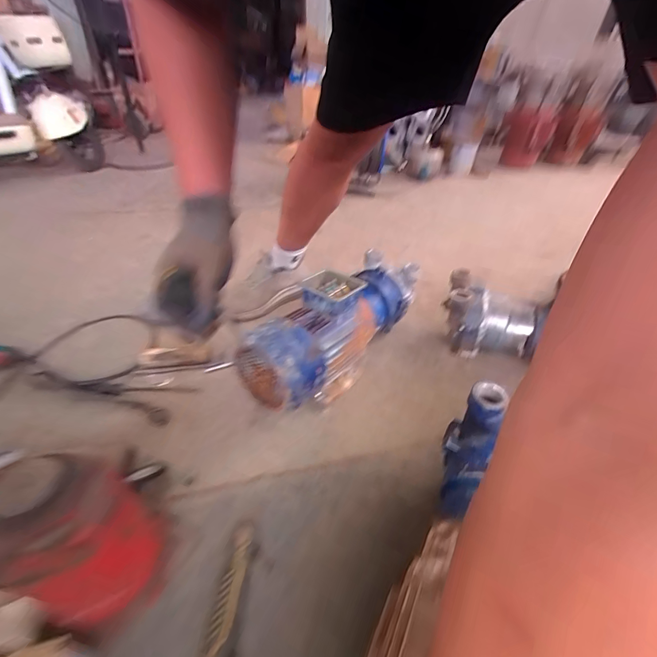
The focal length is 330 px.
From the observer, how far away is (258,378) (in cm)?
60.7

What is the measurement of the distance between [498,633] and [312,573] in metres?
0.42

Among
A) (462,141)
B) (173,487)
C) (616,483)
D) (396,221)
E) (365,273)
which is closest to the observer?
(616,483)

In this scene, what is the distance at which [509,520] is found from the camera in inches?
5.04

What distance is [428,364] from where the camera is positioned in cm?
79.6

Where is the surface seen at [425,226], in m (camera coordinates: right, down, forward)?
(0.540, -0.569, 1.831)

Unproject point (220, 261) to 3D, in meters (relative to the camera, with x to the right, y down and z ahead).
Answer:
(-0.123, -0.077, 0.378)

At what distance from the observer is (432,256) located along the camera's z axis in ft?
5.64

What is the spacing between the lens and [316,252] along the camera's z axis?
1296mm

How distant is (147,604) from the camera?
0.42m

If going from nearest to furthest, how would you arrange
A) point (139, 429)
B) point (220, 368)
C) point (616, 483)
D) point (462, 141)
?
point (616, 483)
point (139, 429)
point (220, 368)
point (462, 141)

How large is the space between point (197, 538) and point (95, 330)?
0.63m

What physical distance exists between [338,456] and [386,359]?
0.964 ft

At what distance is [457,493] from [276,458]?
314 millimetres

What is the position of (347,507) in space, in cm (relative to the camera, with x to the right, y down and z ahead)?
(3.0, 28.1, 52.4)

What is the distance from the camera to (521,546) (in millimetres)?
118

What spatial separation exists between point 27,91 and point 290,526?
2803 millimetres

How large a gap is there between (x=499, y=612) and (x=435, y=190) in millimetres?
2209

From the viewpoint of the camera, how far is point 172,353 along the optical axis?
76.6cm

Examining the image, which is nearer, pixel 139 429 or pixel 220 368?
pixel 139 429

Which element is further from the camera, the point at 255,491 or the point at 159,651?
the point at 255,491

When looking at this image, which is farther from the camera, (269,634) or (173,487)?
(173,487)

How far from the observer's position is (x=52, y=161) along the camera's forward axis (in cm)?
211.2
